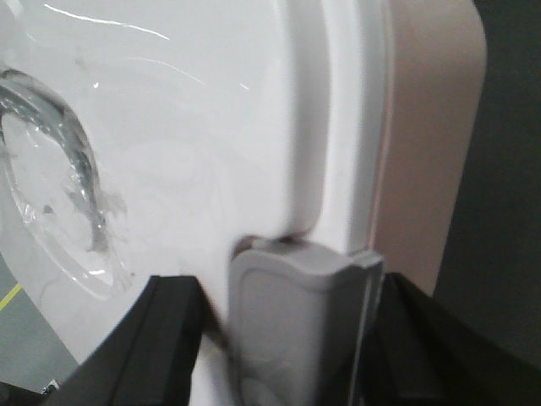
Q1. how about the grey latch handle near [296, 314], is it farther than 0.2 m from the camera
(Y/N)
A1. N

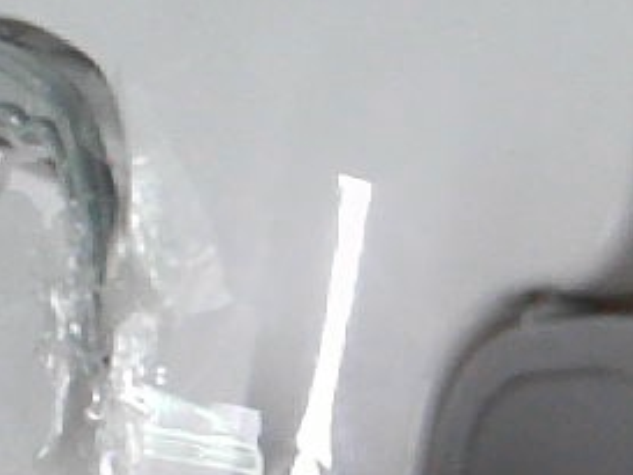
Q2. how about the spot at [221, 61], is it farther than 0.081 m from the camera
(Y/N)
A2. Y

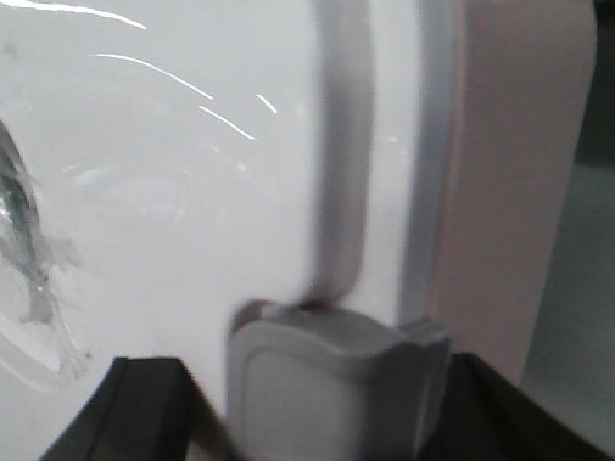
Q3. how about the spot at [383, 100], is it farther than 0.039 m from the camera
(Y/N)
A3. Y

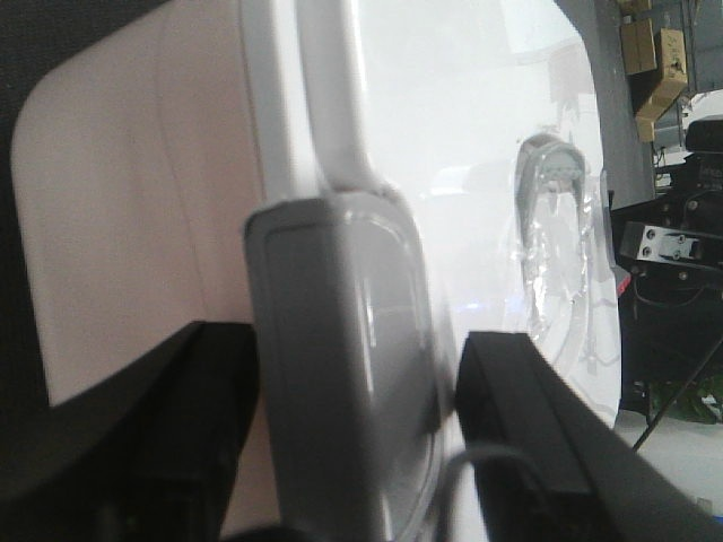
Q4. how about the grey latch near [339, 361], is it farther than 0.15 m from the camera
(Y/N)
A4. N

